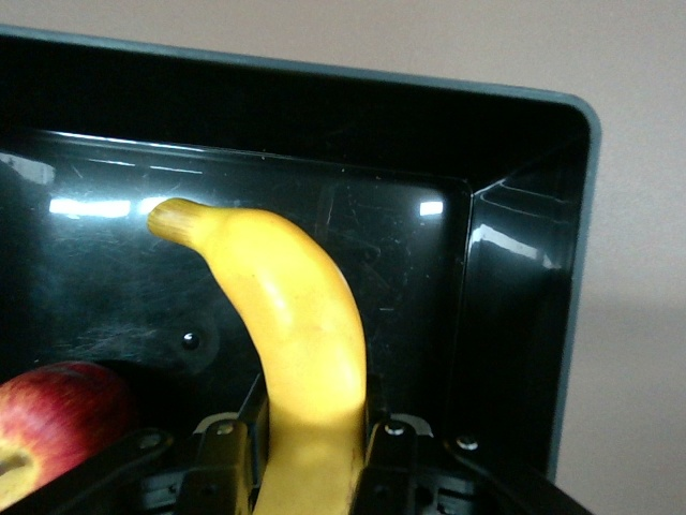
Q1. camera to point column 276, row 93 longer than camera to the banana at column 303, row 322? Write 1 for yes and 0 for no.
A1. 1

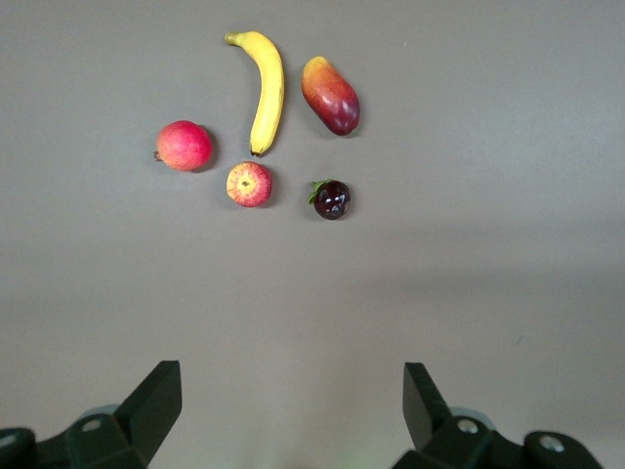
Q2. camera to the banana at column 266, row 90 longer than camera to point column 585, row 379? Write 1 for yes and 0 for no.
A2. 0

